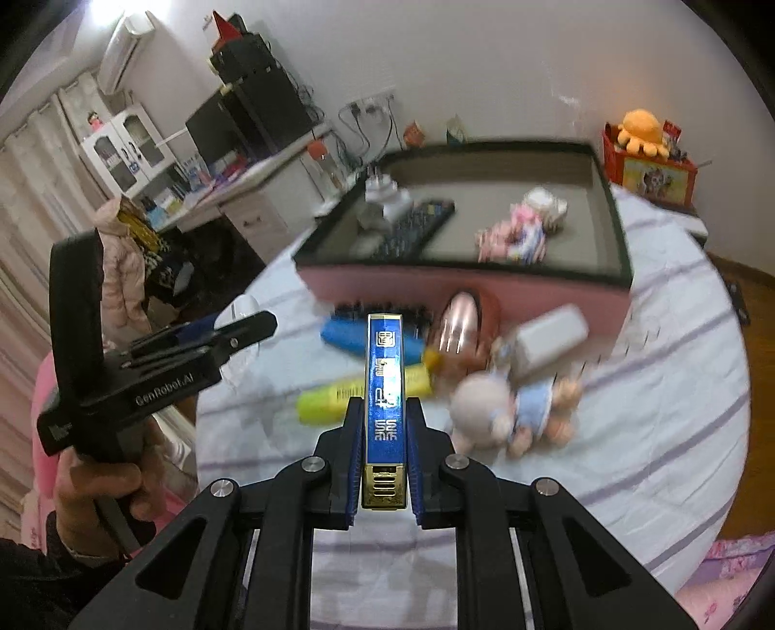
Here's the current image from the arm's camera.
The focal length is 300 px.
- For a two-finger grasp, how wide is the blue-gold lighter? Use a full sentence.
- To fit around the blue-gold lighter, the fingers should spread 0.6 inches.
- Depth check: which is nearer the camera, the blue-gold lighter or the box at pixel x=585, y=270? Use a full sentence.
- Between the blue-gold lighter and the box at pixel x=585, y=270, the one that comes first in depth is the blue-gold lighter.
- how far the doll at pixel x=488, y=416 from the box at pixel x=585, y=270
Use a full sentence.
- Going straight from the doll at pixel x=488, y=416 to the box at pixel x=585, y=270 covers 4.0 inches.
